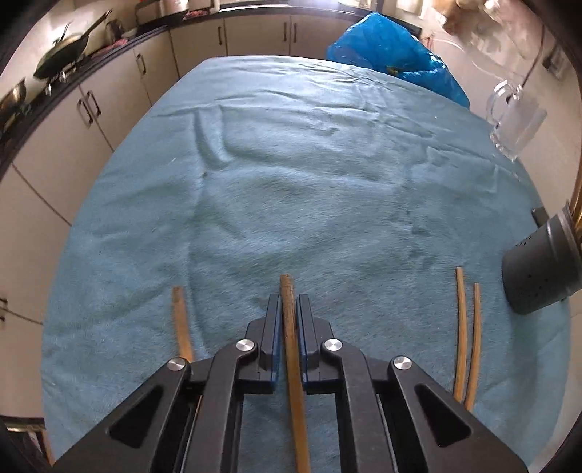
Let me know the depth of pixel x=300, y=397. No need to be exact.
=> Depth: 10 cm.
In this picture, how far from the camera is pixel x=414, y=119? No need to be exact.
=> 24 cm.
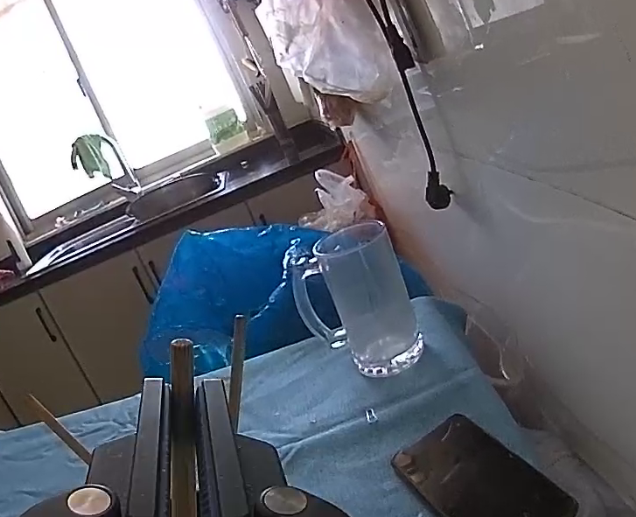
Let me know the depth of pixel x=287, y=357. No need to be exact.
=> Depth: 68 cm.
In this picture, how far from the camera is pixel x=459, y=31? No need to be exact.
=> 50 cm.
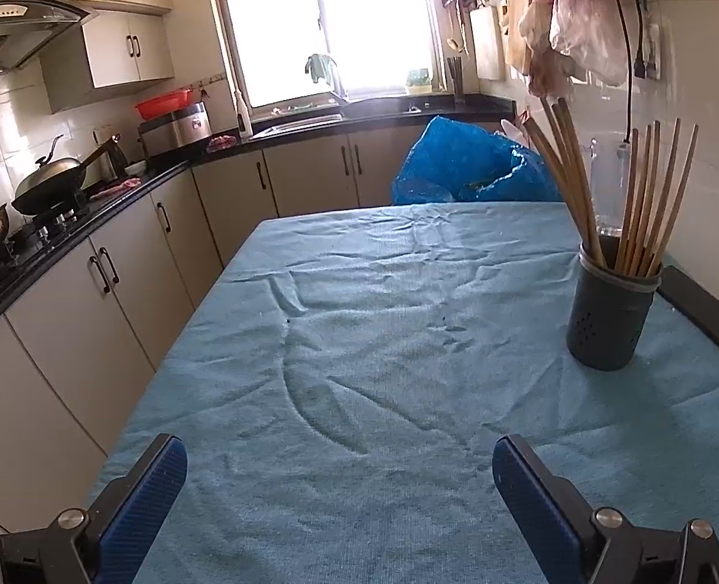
Let me know the depth of pixel x=115, y=525. No need to be exact.
=> Depth: 6 cm.
In this picture, how far from the camera is pixel x=143, y=34? No need to be exact.
=> 141 cm.
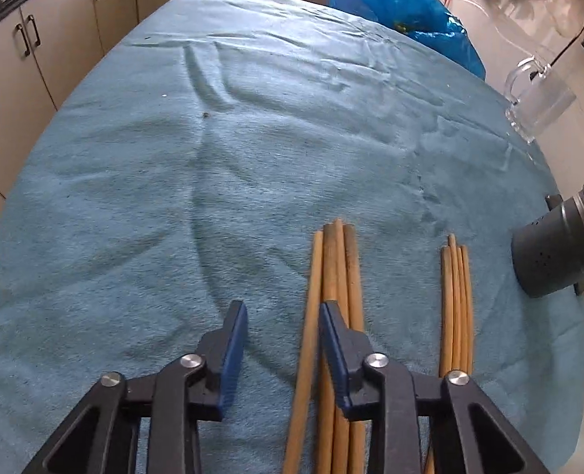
Let me know the depth of pixel x=500, y=259. No need to be exact.
=> Depth: 20 cm.
In this picture, how far from the camera is pixel x=127, y=66? No need to be exact.
=> 18 cm.
